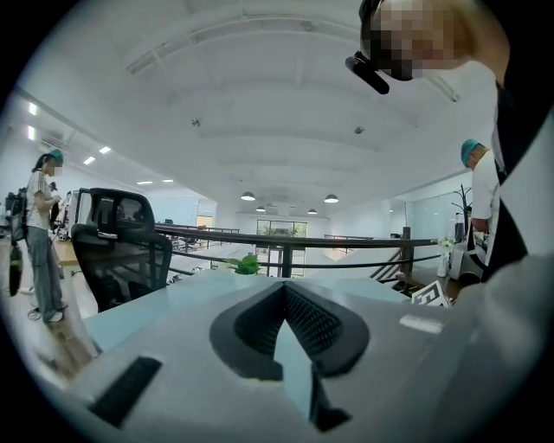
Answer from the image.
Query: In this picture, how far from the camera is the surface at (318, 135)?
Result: 115.8 in
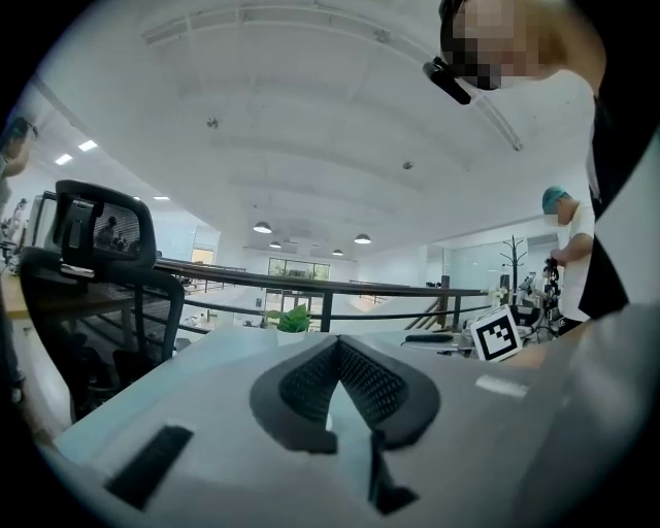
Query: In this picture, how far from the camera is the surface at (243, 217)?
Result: 197.8 in
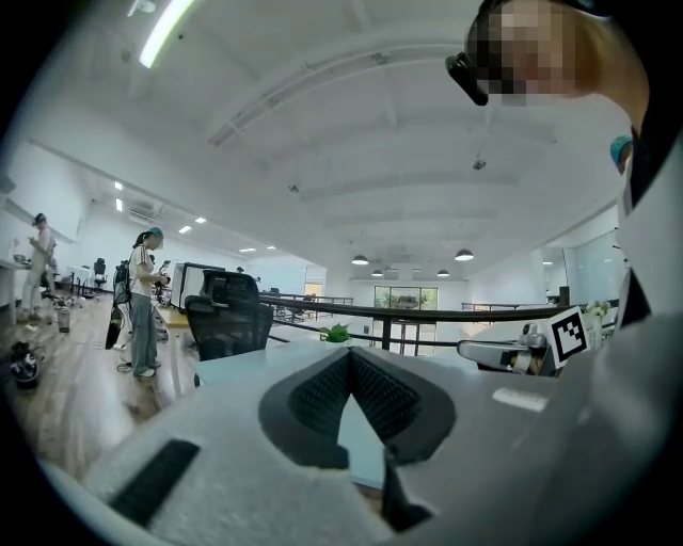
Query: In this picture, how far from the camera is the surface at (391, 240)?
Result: 220.3 in
